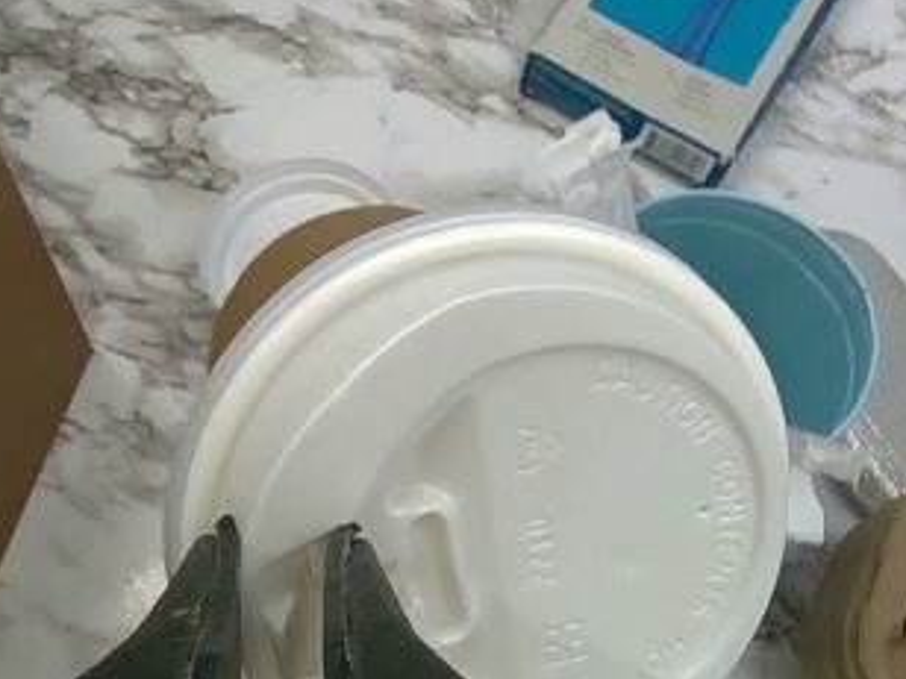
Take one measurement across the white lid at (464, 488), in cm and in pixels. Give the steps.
Actual span: about 8.2 cm
Endpoints: (173, 497), (784, 479)
Span in the image = sqrt((784 - 173)^2 + (497 - 479)^2) = 611 px
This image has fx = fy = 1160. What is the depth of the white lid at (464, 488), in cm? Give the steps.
Distance from the camera = focal length * actual span / span in the image = 1160 * 8.2 / 611 = 15.6 cm
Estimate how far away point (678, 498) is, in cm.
15.5
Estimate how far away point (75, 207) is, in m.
0.573
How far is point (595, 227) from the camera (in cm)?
14.7
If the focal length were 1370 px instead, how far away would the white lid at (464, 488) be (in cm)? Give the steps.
Distance from the camera = focal length * actual span / span in the image = 1370 * 8.2 / 611 = 18.4 cm
